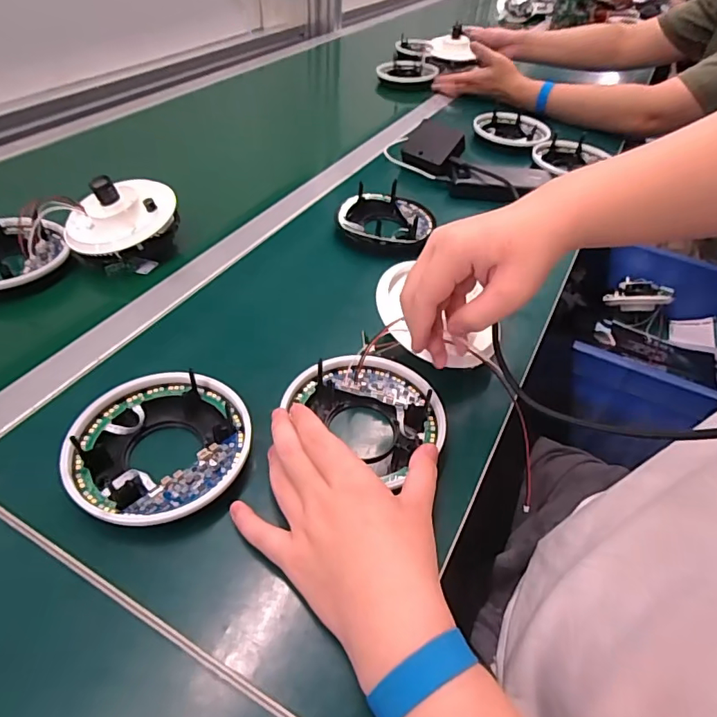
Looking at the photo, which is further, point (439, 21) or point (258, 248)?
point (439, 21)

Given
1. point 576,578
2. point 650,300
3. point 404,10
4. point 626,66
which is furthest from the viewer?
point 404,10

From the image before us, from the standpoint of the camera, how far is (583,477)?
521mm

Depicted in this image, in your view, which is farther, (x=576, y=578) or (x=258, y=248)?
(x=258, y=248)

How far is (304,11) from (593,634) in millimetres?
1594

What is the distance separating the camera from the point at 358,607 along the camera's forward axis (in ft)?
0.909

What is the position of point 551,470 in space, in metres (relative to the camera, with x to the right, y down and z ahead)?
(0.210, 0.122, 0.542)

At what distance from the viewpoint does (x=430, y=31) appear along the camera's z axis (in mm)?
1628

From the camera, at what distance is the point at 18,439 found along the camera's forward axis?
1.275 feet

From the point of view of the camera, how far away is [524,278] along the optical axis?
339 mm

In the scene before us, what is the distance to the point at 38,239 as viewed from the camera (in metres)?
0.538

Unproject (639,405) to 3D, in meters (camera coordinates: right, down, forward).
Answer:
(0.424, 0.071, 0.750)

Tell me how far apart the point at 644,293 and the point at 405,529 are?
0.817 meters

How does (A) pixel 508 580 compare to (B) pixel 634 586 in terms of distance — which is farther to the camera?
(A) pixel 508 580

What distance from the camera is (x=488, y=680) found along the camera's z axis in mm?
263

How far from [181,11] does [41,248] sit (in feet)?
3.165

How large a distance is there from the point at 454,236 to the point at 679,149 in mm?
182

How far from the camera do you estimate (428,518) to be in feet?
1.047

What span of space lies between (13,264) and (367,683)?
57.8cm

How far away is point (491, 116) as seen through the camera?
89.9 centimetres

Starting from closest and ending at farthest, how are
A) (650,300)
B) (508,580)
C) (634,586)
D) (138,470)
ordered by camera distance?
(634,586) → (138,470) → (508,580) → (650,300)

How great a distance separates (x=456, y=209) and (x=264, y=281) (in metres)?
0.318

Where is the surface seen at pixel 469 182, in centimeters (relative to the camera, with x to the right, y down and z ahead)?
(15.9, -25.3, 71.2)
